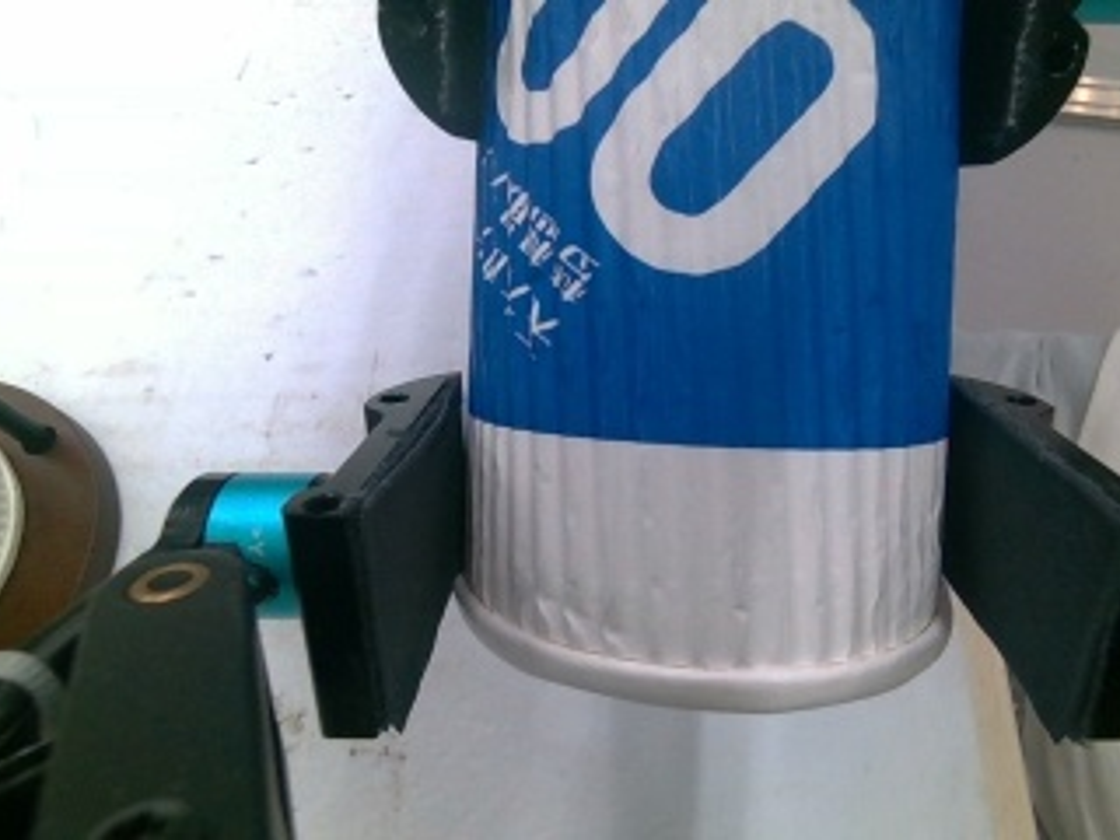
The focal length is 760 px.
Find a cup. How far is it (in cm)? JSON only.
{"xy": [712, 351], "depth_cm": 7.6}
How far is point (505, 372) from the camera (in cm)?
8.4
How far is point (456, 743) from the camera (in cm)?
18.4
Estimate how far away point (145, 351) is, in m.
0.231
